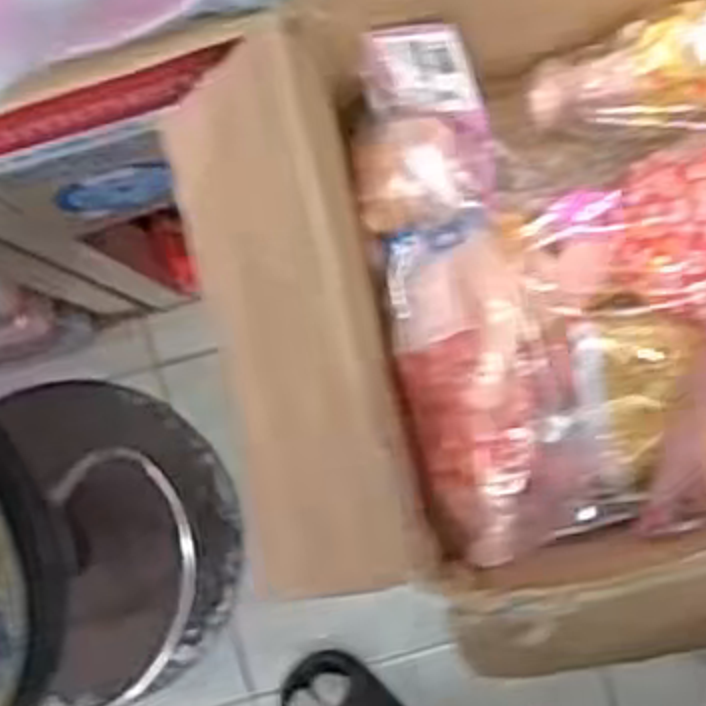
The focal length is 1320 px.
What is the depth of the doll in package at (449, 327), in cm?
71.1
